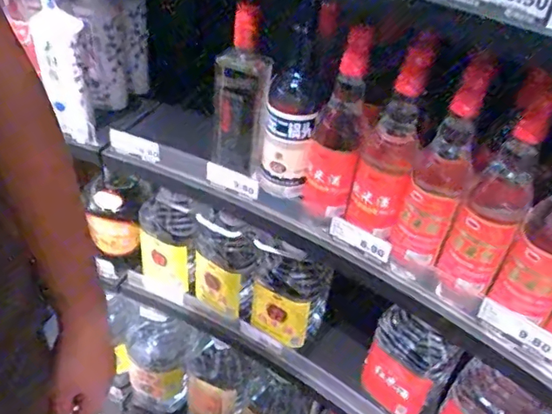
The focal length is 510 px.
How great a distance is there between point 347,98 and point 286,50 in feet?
0.316

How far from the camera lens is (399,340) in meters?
0.751

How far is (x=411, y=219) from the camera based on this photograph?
63.0 centimetres

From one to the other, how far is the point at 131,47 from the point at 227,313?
49.3 cm

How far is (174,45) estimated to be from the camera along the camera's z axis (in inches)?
28.96

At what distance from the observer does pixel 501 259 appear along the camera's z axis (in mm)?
579

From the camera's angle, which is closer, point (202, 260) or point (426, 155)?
point (426, 155)

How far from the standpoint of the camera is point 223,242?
864 millimetres

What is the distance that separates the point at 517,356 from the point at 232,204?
0.443 meters

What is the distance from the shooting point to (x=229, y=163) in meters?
0.752

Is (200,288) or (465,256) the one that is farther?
(200,288)

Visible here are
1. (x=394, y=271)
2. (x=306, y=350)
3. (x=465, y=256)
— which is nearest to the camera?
(x=465, y=256)

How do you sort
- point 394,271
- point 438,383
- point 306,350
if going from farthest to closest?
point 306,350, point 438,383, point 394,271

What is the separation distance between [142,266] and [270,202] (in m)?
0.368

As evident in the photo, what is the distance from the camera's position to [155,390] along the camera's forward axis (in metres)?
1.097

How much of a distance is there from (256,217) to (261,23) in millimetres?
287

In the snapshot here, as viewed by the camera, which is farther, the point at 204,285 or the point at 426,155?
the point at 204,285

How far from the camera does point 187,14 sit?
690mm

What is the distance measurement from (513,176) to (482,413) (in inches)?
13.33

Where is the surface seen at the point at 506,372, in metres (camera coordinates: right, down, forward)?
(0.286, 0.206, 0.634)

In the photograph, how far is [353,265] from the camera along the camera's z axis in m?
0.716

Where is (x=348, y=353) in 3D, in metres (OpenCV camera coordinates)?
(0.120, 0.242, 0.842)

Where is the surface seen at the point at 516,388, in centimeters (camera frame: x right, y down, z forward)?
(29.9, 22.6, 63.5)
